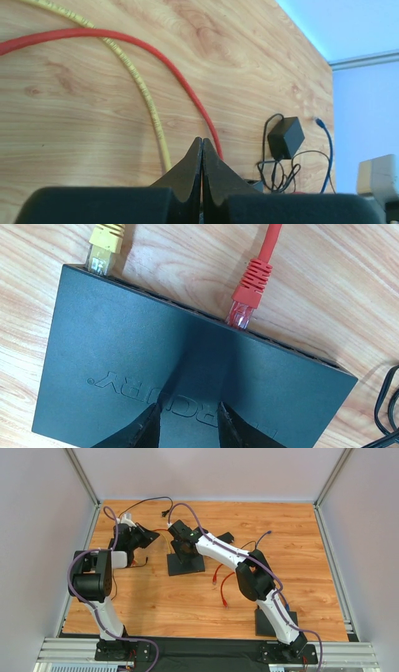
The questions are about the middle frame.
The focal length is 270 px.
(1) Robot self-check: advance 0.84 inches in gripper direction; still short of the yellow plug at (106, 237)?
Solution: Yes.
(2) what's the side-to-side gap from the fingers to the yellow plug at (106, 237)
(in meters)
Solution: Looks like 0.038 meters left.
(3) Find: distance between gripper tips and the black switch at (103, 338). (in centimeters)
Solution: My estimate: 5.8 centimeters.
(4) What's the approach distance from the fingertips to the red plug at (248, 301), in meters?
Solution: Close to 0.033 meters.
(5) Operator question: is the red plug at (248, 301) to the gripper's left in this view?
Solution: No.
